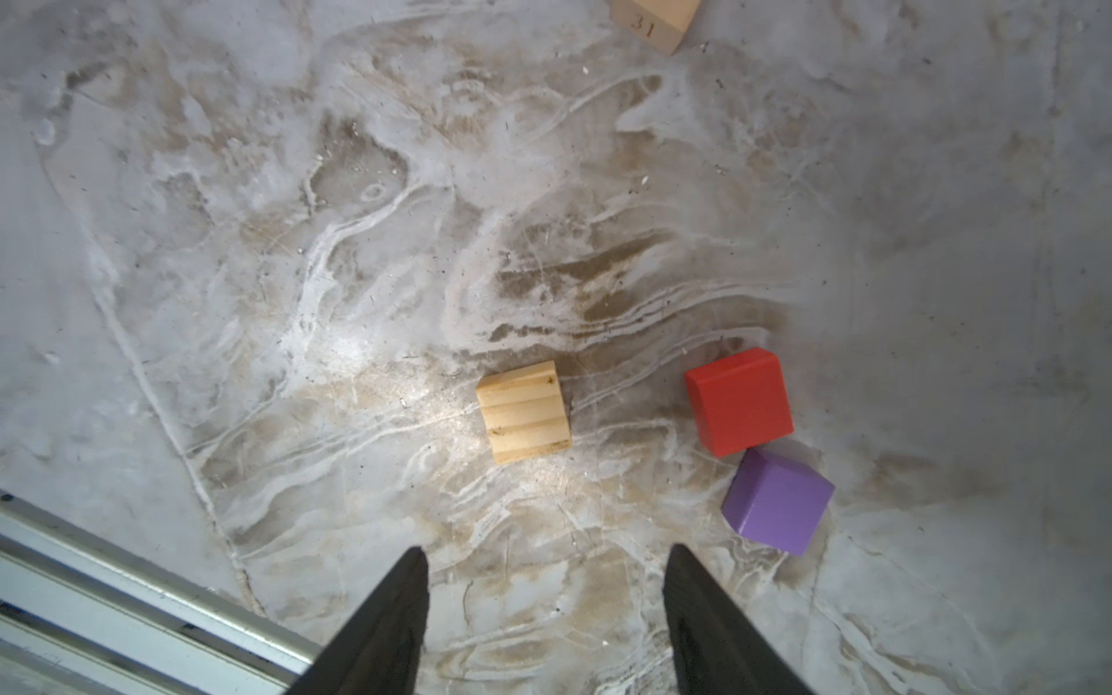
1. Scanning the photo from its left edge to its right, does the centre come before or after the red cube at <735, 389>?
Before
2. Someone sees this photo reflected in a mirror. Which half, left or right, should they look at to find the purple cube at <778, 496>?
Left
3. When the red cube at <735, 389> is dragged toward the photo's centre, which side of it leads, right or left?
Left
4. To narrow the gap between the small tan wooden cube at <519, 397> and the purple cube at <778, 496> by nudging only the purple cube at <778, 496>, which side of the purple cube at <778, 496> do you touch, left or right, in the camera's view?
Right
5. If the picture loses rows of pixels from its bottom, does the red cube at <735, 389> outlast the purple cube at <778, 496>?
Yes
